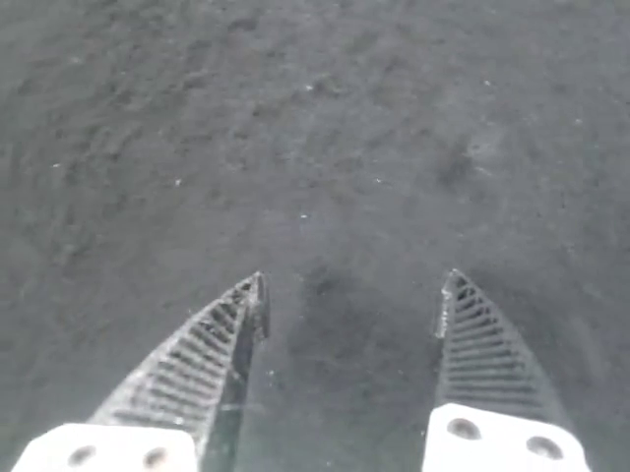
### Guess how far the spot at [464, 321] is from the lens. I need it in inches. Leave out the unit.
4.2

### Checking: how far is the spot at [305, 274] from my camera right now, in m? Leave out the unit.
0.142

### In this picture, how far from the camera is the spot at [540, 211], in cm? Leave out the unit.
14.3

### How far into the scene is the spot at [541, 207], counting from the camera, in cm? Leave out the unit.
14.3

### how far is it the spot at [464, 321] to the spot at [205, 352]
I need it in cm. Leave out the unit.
6.0

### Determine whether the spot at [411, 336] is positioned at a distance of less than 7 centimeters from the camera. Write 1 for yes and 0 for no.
0

